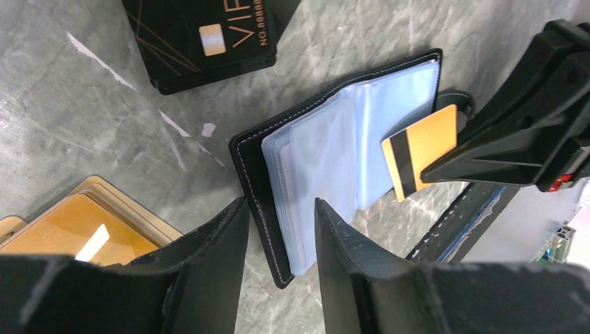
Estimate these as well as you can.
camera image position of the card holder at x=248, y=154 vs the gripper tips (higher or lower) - higher
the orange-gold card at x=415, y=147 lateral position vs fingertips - 4 inches right
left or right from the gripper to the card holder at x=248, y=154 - left
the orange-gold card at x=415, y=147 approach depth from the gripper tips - 3 inches
